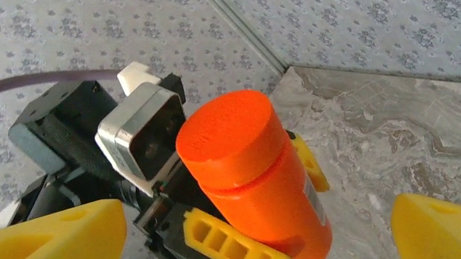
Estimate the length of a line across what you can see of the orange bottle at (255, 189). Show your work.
Physical size ≈ 4.6 cm
Edge pixels: (219, 208), (301, 165)
Size in the image = sqrt((301 - 219)^2 + (208 - 165)^2) = 93 px
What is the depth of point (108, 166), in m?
0.24
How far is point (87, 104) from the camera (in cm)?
23.6
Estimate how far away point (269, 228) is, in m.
0.16
